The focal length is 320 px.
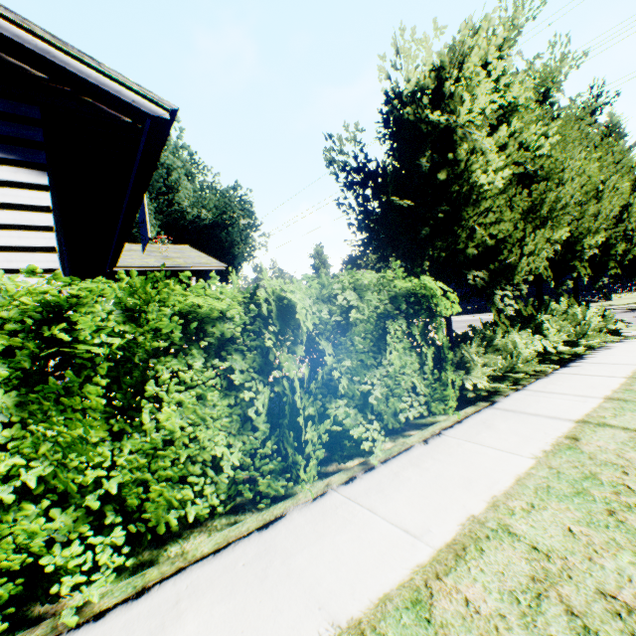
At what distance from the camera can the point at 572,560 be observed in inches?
79.6

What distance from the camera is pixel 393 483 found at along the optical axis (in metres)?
3.15

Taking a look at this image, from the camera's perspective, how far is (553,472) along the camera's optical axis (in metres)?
3.01

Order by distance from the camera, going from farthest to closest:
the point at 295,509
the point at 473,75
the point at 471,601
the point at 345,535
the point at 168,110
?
the point at 473,75, the point at 168,110, the point at 295,509, the point at 345,535, the point at 471,601

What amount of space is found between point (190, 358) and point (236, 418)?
2.28 ft

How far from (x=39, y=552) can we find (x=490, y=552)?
2.94 meters

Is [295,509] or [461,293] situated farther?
[461,293]

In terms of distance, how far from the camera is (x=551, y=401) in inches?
193

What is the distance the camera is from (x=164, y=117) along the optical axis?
3.80 m

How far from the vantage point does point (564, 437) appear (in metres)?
3.68

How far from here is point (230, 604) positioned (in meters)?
2.00

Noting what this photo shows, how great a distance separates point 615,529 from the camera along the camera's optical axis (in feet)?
7.35

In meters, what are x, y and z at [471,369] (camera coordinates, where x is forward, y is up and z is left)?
(5.55, -0.89, -2.68)

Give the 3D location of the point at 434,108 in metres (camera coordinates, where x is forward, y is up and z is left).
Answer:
(5.35, 3.52, -1.96)

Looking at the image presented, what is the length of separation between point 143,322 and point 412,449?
10.6 feet

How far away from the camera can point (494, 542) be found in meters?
2.25

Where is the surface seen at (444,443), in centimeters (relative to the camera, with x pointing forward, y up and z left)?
(389, -154, -155)

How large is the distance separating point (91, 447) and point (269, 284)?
1.95 m

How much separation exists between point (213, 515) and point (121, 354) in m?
1.89

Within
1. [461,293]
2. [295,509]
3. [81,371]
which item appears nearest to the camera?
[81,371]

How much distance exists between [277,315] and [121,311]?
52.1 inches

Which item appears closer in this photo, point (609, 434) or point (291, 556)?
point (291, 556)

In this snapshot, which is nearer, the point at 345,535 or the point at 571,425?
the point at 345,535
